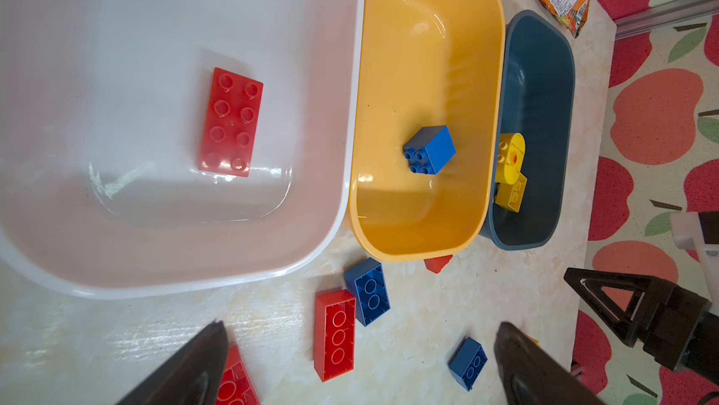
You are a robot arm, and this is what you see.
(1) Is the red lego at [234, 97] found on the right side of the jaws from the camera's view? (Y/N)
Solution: N
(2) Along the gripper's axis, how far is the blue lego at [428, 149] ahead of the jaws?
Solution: 19.3 cm
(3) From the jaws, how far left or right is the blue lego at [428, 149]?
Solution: 6.9 cm to the right
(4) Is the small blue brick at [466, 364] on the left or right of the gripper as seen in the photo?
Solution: Right
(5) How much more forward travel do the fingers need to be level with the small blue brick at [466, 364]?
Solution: 15.6 cm
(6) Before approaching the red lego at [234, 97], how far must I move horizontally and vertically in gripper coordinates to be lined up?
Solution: 8.3 cm to the left, 4.8 cm up
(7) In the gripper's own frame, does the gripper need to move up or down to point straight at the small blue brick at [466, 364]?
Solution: Down
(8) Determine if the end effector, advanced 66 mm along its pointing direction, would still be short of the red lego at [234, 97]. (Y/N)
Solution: Y
